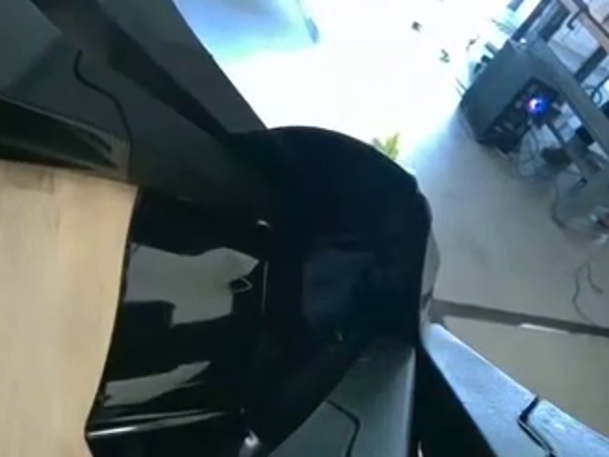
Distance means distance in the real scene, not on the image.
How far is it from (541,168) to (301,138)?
3.682 m

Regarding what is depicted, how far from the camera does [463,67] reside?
4272 mm

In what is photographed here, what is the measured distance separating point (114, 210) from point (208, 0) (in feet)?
8.988

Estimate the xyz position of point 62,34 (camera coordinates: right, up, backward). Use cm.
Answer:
(-4.5, 3.7, -12.0)

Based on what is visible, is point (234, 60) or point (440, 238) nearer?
point (440, 238)

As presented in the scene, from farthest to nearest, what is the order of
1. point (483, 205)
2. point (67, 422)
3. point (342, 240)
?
point (483, 205)
point (67, 422)
point (342, 240)

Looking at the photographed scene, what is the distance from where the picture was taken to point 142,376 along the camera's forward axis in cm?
15.5

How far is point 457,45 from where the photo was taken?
4.473m

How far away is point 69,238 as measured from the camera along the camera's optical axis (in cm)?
52.6

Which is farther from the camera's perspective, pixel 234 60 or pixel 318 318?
pixel 234 60

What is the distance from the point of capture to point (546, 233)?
123.03 inches

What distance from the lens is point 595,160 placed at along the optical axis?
3334 mm

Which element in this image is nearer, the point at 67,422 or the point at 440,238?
the point at 67,422

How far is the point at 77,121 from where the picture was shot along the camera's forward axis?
0.123m

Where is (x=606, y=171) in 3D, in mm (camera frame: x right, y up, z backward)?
(1654, 313, -3167)

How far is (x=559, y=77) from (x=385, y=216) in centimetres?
361.8

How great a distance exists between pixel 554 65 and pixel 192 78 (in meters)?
3.661

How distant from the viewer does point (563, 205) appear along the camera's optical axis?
10.941 ft

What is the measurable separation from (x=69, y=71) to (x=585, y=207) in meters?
3.567

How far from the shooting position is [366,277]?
12.7 cm

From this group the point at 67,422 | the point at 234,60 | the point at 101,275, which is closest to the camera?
the point at 67,422

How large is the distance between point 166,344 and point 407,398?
94 millimetres

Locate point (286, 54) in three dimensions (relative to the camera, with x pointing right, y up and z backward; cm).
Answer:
(-7.8, 85.9, -305.8)
